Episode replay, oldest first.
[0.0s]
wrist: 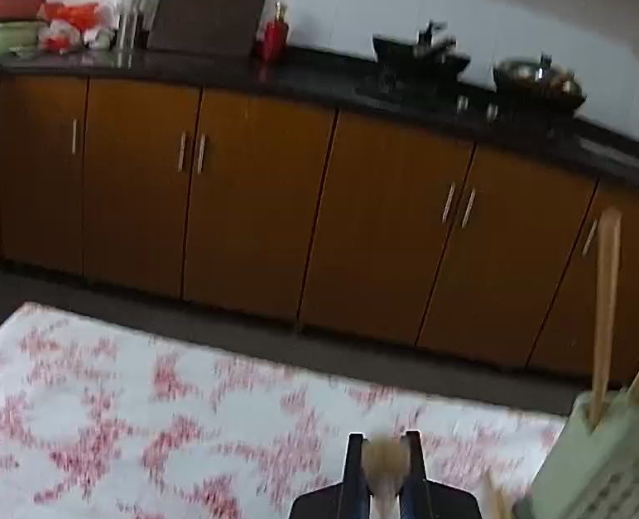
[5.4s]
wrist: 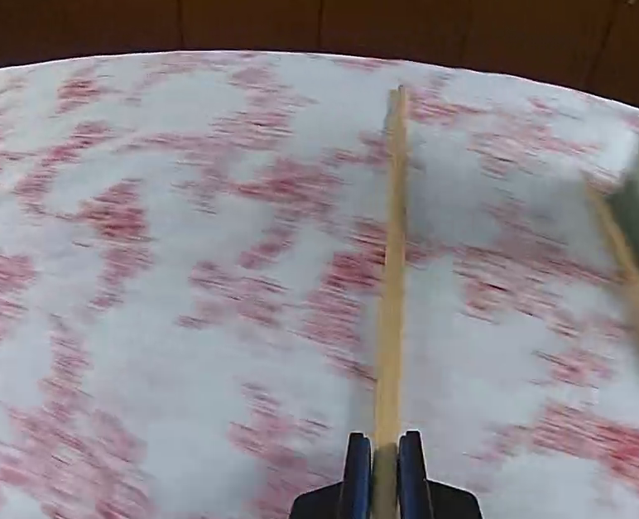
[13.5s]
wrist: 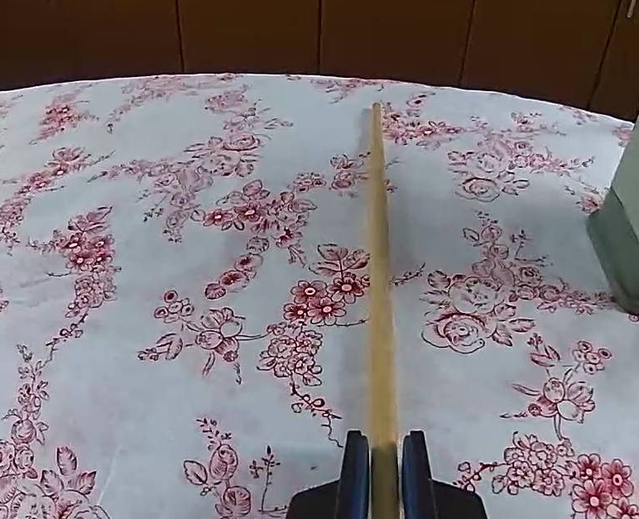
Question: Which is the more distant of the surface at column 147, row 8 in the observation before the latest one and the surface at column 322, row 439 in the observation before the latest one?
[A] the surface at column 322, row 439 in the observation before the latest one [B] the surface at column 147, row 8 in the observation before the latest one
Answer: B

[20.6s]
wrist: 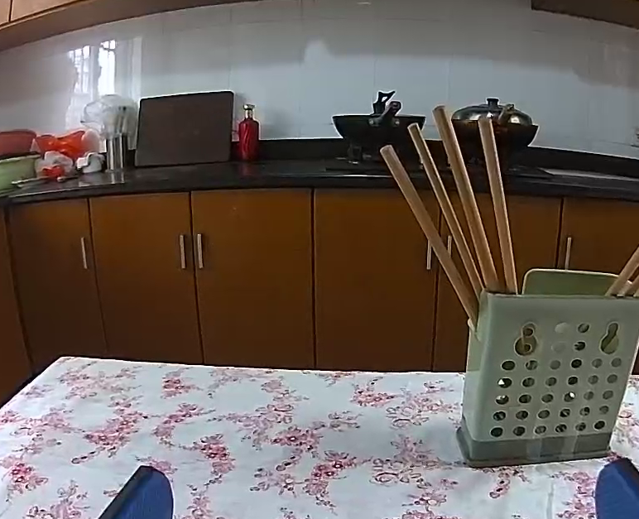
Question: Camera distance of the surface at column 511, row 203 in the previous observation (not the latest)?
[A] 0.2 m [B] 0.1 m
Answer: A

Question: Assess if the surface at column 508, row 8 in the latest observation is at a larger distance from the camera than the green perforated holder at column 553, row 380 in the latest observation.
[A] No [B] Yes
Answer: B

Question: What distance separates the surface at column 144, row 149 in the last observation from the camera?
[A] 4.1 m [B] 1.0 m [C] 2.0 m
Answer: C

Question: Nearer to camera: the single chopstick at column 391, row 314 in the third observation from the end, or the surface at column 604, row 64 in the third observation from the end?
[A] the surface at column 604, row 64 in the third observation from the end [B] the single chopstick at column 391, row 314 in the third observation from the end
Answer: B

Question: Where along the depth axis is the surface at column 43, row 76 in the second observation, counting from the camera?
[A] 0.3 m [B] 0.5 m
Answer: A

